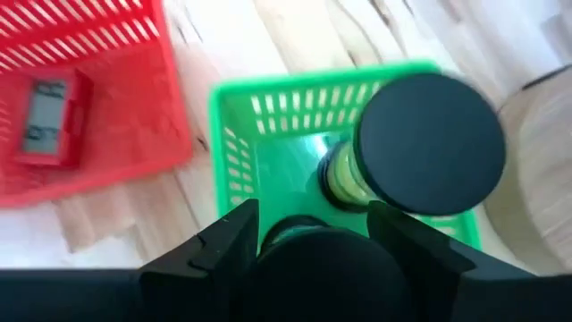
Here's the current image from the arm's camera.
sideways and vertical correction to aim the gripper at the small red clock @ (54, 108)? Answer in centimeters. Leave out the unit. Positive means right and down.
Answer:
(-15.6, -2.5)
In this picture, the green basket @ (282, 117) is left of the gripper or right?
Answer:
left
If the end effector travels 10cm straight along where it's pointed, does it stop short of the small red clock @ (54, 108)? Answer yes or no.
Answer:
no
